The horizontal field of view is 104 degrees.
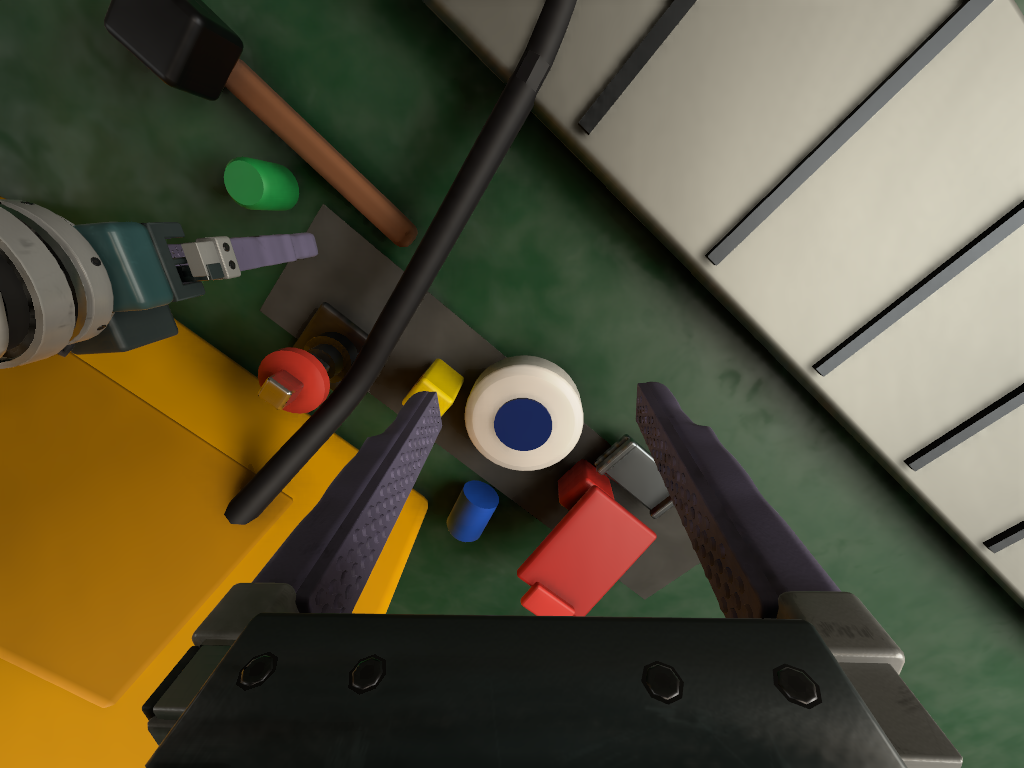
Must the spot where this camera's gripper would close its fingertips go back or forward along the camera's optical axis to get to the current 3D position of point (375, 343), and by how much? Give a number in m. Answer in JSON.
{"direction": "forward", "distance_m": 0.148}

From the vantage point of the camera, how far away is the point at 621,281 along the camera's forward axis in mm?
348

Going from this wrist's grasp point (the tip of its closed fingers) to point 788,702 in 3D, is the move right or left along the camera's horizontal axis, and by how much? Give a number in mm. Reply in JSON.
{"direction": "right", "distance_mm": 21}

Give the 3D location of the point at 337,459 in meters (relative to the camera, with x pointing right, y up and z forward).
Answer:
(-0.170, -0.074, 0.394)

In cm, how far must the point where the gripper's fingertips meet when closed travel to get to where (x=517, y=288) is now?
21.0

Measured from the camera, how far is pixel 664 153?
10.93 inches

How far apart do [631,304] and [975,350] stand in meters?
0.26

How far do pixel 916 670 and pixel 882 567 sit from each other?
18.5 cm

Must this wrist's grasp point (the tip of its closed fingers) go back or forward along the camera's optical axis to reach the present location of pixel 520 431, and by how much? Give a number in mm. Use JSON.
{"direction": "forward", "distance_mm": 198}

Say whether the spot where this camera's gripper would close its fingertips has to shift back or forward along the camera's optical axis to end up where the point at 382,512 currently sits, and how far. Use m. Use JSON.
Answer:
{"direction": "back", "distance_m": 0.057}

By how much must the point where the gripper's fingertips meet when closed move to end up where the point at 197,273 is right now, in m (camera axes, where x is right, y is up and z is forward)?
(-0.176, 0.067, 0.046)

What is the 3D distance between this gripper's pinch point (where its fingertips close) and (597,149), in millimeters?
210

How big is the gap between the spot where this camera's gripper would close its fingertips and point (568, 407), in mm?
195

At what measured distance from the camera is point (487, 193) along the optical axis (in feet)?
1.08

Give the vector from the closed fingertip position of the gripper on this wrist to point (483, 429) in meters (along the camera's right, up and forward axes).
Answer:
(-0.036, -0.033, 0.204)

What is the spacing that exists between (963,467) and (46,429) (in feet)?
2.26

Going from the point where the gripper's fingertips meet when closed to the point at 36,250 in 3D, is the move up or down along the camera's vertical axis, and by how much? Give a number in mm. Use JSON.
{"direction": "up", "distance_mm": 61}

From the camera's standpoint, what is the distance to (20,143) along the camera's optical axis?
34.0cm

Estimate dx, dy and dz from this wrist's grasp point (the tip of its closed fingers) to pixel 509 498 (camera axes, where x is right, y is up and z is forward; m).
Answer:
(-0.013, -0.116, 0.274)

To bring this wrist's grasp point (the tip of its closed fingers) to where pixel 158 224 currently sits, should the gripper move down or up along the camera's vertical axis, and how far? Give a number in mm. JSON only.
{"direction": "up", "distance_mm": 88}
